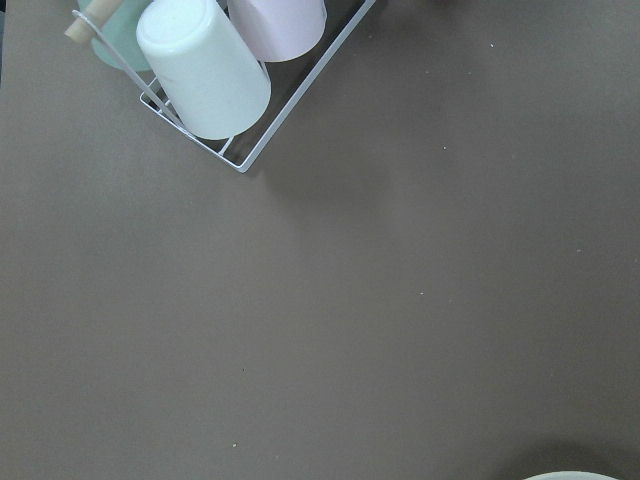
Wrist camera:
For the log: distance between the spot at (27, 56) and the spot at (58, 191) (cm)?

16.5

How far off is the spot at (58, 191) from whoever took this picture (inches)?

18.2

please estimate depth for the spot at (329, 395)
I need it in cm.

39.2

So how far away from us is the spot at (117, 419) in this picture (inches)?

16.1

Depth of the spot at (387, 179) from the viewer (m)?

0.423

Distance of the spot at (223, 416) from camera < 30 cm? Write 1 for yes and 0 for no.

0

